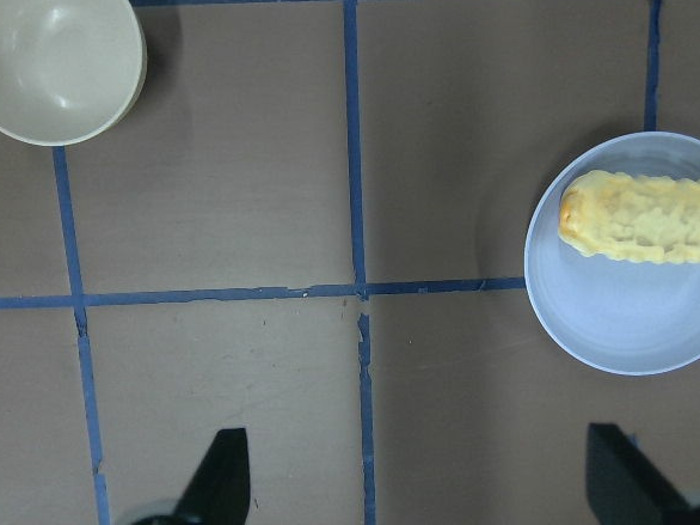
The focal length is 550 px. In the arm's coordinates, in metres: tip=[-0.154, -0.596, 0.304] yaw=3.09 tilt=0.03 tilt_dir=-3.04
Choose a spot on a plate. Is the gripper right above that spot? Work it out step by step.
Plate: at (631, 318)
Going straight down, the gripper lands at: (376, 268)
Error right in the image ≈ 0.220 m
Error up in the image ≈ -0.048 m
Image right, in the arm's axes = (cos(yaw), sin(yaw)) = (cos(3.09), sin(3.09)) = (-0.999, 0.052)
Image up, in the arm's axes = (-sin(yaw), cos(yaw)) = (-0.052, -0.999)
Move = error right * image right + error up * image up = 0.220 * (-0.999, 0.052) + (-0.048) * (-0.052, -0.999) = (-0.217, 0.059) m
Goal = tip + move = (-0.154, -0.596) + (-0.217, 0.059) = (-0.371, -0.537) m
Length of the move = sqrt((-0.217)^2 + 0.059^2) = 0.225 m
Lined up (within 0.02 m)? 0.225 >= 0.02, so no
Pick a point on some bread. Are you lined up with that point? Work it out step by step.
Bread: at (642, 219)
Going straight down, the gripper lands at: (376, 268)
Error right in the image ≈ 0.200 m
Error up in the image ≈ 0.041 m
Image right, in the arm's axes = (cos(yaw), sin(yaw)) = (cos(3.09), sin(3.09)) = (-0.999, 0.052)
Image up, in the arm's axes = (-sin(yaw), cos(yaw)) = (-0.052, -0.999)
Move = error right * image right + error up * image up = 0.200 * (-0.999, 0.052) + 0.041 * (-0.052, -0.999) = (-0.202, -0.031) m
Goal = tip + move = (-0.154, -0.596) + (-0.202, -0.031) = (-0.356, -0.627) m
Length of the move = sqrt((-0.202)^2 + (-0.031)^2) = 0.204 m
Lined up (within 0.02 m)? 0.204 >= 0.02, so no
